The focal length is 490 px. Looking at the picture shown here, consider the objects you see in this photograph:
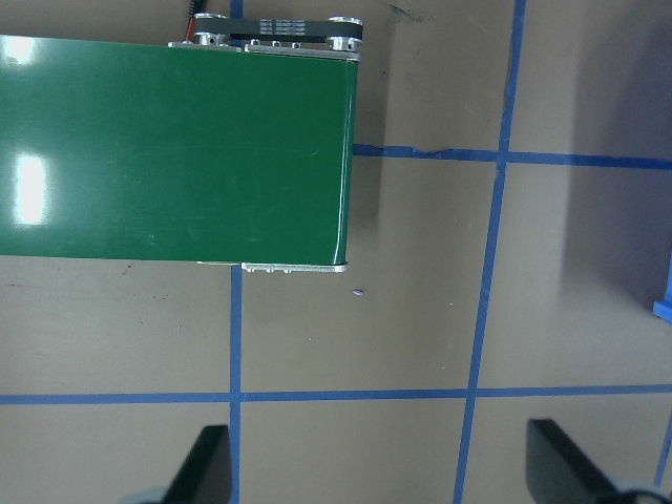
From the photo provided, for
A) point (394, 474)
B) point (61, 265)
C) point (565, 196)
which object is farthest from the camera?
point (394, 474)

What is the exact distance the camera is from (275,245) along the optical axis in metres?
0.37

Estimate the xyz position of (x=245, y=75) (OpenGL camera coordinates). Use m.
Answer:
(-0.067, 0.124, -0.341)

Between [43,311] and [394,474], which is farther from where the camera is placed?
[394,474]

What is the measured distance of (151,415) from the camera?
1.545 feet

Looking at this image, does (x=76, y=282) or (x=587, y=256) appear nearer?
(x=76, y=282)

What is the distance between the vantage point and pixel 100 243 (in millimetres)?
352

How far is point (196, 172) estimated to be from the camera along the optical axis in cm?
35.1

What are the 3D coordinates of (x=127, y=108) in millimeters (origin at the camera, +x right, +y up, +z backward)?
(-148, 99, -338)

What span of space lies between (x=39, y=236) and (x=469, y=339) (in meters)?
0.39

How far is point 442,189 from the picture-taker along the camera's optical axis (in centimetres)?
45.0

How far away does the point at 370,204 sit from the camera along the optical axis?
0.45 meters

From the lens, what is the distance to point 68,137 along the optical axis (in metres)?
0.34

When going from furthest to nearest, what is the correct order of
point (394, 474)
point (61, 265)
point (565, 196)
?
point (394, 474) > point (565, 196) > point (61, 265)

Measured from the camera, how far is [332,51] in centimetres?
34.2

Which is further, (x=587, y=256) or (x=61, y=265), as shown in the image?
(x=587, y=256)

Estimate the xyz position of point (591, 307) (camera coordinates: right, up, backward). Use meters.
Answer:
(0.258, -0.058, -0.499)

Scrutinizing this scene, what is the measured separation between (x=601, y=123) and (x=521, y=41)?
11.0 centimetres

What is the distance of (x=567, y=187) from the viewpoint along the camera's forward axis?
1.521 feet

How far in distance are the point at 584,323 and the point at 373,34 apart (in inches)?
14.00

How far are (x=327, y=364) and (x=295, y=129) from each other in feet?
0.78

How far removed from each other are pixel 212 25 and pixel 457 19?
0.671 feet

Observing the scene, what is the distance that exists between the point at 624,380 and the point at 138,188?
1.713 feet
